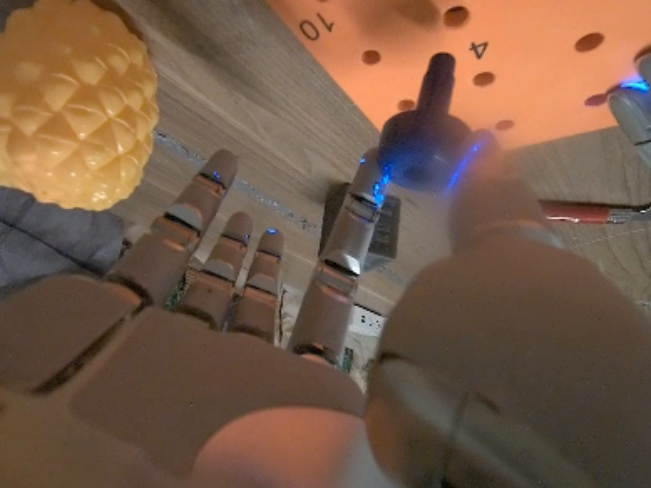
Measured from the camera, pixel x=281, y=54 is 203 mm away.
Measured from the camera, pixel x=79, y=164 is 160 mm away.
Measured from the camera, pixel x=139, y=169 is 195 mm away.
